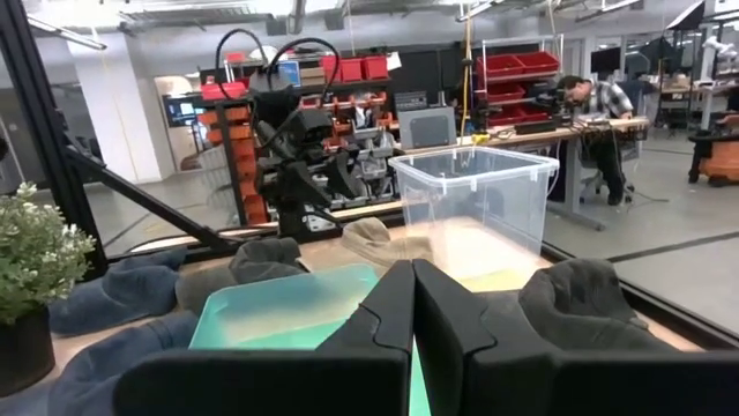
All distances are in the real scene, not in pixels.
**Question:** Please give distance of the spot at pixel [59, 387] from the spot at pixel [154, 94]. Round it.
**Answer:** roughly 5.0 metres

**Question:** Please tell me the depth of the spot at pixel [596, 183] as seen from the camera. Round it.
**Answer:** roughly 3.3 metres

**Question:** What's the camera depth reading for the spot at pixel [557, 119]? Round it.
**Answer:** roughly 2.7 metres

